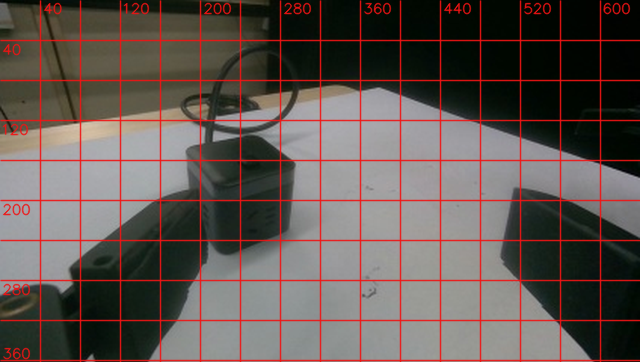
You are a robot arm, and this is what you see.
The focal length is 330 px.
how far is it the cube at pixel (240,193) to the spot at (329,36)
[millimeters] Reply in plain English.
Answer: A straight line from the cube at pixel (240,193) to the spot at (329,36) would be 1367 mm long.
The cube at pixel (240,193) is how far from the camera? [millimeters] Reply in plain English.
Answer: The z-distance from the camera to the cube at pixel (240,193) is 202 mm.
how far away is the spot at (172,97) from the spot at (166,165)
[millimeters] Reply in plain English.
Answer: Measured in 3D, the distance from the spot at (166,165) to the spot at (172,97) is 1390 mm.
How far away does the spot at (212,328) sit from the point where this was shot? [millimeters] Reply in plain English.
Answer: Measured from the camera, the spot at (212,328) is 176 mm away.
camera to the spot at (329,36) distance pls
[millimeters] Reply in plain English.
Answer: The distance between the lens and the spot at (329,36) is 1411 mm.
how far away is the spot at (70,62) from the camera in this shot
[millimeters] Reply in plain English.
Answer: The distance from the camera to the spot at (70,62) comes out to 1194 mm.
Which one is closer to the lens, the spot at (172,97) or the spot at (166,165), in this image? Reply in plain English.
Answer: The spot at (172,97) and the spot at (166,165) differ in depth, and the closer of them is the spot at (166,165).
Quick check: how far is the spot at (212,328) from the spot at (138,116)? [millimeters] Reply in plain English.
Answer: Straight-line distance, the spot at (212,328) to the spot at (138,116): 366 mm.
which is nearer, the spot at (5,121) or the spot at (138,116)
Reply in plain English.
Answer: Between the spot at (5,121) and the spot at (138,116), the one that comes first in depth is the spot at (138,116).
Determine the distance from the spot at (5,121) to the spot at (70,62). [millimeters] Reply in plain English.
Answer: The actual distance between the spot at (5,121) and the spot at (70,62) is close to 296 mm.
